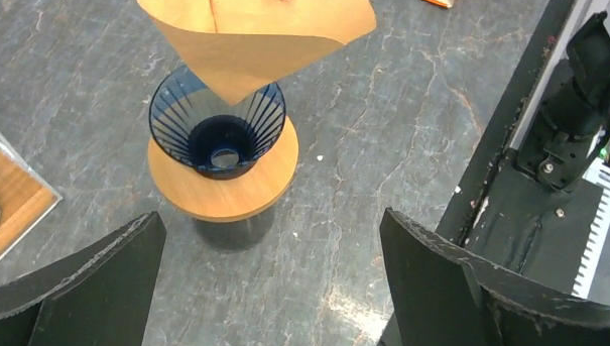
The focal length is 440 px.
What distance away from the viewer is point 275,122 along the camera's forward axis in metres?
0.31

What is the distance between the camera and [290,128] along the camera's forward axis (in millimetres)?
358

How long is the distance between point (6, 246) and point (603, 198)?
65.5cm

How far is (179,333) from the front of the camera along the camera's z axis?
16.22 inches

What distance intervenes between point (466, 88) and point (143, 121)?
0.41 meters

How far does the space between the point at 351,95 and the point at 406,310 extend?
457 mm

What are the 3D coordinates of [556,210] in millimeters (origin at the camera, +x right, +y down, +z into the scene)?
(278, 41, 502)

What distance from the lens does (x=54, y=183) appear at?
46.7 cm

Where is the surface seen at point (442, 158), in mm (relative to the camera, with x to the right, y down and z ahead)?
(161, -17, 528)

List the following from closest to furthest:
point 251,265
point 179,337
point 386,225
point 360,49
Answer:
1. point 386,225
2. point 179,337
3. point 251,265
4. point 360,49

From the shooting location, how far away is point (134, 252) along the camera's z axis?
0.379 feet

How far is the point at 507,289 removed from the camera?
0.276ft

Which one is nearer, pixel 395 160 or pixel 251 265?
pixel 251 265

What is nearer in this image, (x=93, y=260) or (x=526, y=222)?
(x=93, y=260)

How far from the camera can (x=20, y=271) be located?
0.42 metres

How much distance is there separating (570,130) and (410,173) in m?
0.20

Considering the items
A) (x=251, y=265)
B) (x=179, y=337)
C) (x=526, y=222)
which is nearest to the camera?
(x=179, y=337)

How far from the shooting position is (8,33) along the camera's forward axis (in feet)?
1.82

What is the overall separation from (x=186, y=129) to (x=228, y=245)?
0.16 metres

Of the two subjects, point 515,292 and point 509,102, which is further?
point 509,102

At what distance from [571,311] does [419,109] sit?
0.51 meters

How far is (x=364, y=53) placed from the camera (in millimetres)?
592

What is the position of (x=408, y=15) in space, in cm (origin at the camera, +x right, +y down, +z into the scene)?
(14.8, -22.7, 63.3)
